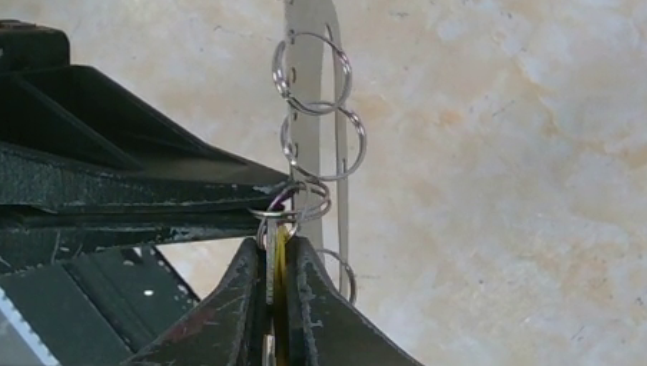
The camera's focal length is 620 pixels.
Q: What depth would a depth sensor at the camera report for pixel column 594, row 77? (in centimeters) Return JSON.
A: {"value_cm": 37.2}
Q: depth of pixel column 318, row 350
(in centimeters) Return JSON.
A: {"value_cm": 8.1}
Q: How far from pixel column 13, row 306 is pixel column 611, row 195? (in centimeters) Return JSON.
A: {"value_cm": 42.2}
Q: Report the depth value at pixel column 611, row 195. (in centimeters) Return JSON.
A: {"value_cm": 37.9}
